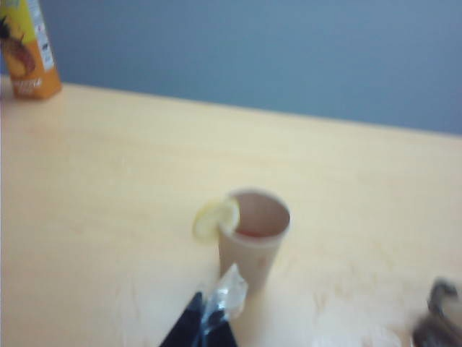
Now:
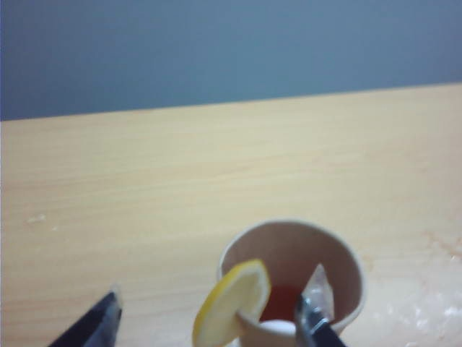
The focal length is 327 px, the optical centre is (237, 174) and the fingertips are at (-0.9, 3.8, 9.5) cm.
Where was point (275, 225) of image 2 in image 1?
[256, 194]
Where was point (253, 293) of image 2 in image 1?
[229, 218]
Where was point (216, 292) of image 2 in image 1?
[209, 207]
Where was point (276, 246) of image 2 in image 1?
[254, 207]
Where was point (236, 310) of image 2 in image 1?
[218, 223]
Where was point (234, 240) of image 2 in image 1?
[230, 194]
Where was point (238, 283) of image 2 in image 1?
[221, 207]
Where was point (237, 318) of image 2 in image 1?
[217, 229]
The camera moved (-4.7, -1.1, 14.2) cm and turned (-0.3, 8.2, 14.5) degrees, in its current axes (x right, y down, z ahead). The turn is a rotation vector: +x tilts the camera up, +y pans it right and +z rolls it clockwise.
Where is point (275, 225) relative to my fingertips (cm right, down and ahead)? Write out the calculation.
Match in image 1: (256, 194)
Lens distortion: small
Corrected for the turn = (256, 194) rotated by (0.3, -8.2, -14.5) degrees = (214, 193)
Parallax in x = 214 - 275 = -61 px
Pixels from centre = 214 - 237 = -23 px
Depth = (focal length * move right - pixels from centre * move ahead) / parallax = (327 * (-4.7) - (-23) * 14.2) / (-61) = (-1536.9 - (-326.6)) / (-61) = -1210.3 / (-61) = 19.8 cm
Right of the camera = (x - centre x) * depth / focal length = (275 - 237) * 19.8 / 327 = 2.3 cm
Down from the camera = (y - centre y) * depth / focal length = (225 - 174) * 19.8 / 327 = 3.1 cm
Offset = (right, down, depth) - fingertips = (2.3, 3.1, 19.8) - (-0.9, 3.8, 9.5) = (3.2, -0.7, 10.3) cm
Between the fingers? no
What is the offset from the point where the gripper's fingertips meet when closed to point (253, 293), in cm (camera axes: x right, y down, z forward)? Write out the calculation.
Match in image 1: (229, 218)
Lens distortion: small
Corrected for the turn = (229, 218) rotated by (0.3, -8.2, -14.5) degrees = (193, 223)
Parallax in y = 223 - 293 = -70 px
Pixels from centre = 223 - 174 = 49 px
Depth = (focal length * move down - pixels from centre * move ahead) / parallax = (327 * (-1.1) - 49 * 14.2) / (-70) = (-359.7 - 695.8) / (-70) = -1055.5 / (-70) = 15.1 cm
Right of the camera = (x - centre x) * depth / focal length = (253 - 237) * 15.1 / 327 = 0.7 cm
Down from the camera = (y - centre y) * depth / focal length = (293 - 174) * 15.1 / 327 = 5.5 cm
Offset = (right, down, depth) - fingertips = (0.7, 5.5, 15.1) - (-0.9, 3.8, 9.5) = (1.6, 1.7, 5.6) cm
Between the fingers? no
